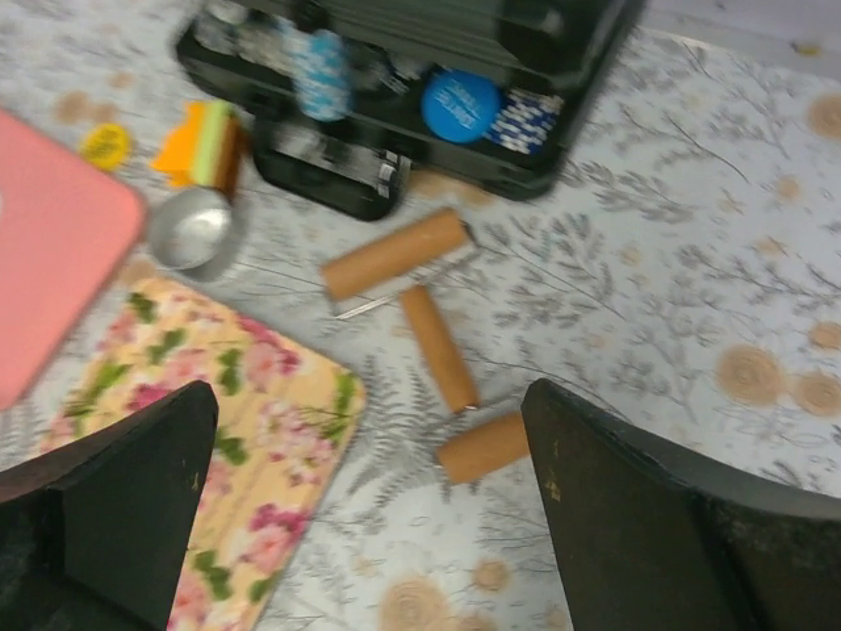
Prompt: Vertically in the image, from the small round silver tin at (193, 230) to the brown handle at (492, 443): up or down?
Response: down

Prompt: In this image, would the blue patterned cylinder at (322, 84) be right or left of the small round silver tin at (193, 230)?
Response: right

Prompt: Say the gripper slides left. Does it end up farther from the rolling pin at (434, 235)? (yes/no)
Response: yes

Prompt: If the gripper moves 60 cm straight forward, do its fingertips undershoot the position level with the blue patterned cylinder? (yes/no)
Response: no

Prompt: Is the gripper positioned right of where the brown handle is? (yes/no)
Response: no

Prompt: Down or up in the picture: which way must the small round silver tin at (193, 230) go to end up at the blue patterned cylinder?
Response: up

